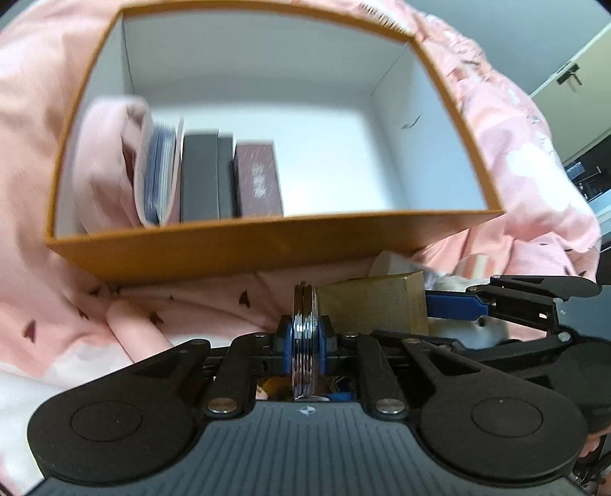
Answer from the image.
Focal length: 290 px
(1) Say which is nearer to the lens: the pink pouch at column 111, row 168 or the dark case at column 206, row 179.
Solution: Of the pink pouch at column 111, row 168 and the dark case at column 206, row 179, the one in front from the camera's view is the pink pouch.
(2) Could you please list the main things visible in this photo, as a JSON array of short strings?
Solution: ["open box with a white interior", "pink rolled fabric item", "dark grey box", "maroon box", "pink patterned bedding", "gold-coloured box-like object", "black and grey gripper"]
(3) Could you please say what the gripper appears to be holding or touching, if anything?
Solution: The gripper appears to have a shiny, ridged metallic object between its fingers.
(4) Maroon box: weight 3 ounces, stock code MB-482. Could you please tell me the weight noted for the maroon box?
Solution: The noted weight of the maroon box is 3 ounces.
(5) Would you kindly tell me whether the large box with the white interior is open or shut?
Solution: Open at the top
